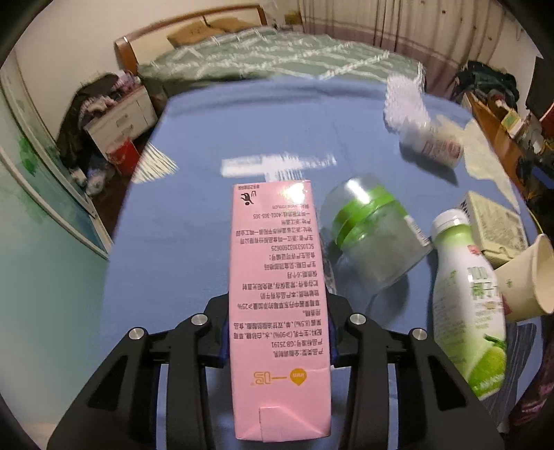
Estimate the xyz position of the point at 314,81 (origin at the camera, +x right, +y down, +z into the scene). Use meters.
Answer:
(0.066, -0.242, 0.285)

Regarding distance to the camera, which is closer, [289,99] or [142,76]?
[289,99]

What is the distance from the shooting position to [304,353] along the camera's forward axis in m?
0.07

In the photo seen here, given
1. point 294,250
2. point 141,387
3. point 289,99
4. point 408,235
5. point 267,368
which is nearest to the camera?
point 141,387

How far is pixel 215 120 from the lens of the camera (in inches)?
10.05

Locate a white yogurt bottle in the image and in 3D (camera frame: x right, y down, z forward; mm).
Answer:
[433,142], at (190, -103, 188)

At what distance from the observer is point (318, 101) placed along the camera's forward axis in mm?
271

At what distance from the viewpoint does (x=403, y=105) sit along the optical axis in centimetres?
24.6

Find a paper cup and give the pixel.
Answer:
(526, 276)

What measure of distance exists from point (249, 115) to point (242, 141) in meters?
0.06

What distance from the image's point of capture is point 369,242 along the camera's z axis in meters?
0.12

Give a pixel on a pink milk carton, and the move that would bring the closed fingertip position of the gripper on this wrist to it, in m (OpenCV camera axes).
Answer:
(277, 294), offset (0.001, -0.010, -0.052)

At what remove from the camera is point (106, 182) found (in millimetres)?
1317

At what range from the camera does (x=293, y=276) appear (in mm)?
81

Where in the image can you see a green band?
[365,211]

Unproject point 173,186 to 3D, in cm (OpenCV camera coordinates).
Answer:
(-10.5, -4.4, 20.1)

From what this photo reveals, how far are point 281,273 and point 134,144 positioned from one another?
1.97 metres

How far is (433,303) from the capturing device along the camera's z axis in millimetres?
123

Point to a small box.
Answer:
(498,222)

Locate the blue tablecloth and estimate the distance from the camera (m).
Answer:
[194,225], 0.176 m

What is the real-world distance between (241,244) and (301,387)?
0.06 m

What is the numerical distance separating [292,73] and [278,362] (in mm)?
1031

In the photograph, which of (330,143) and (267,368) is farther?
(330,143)
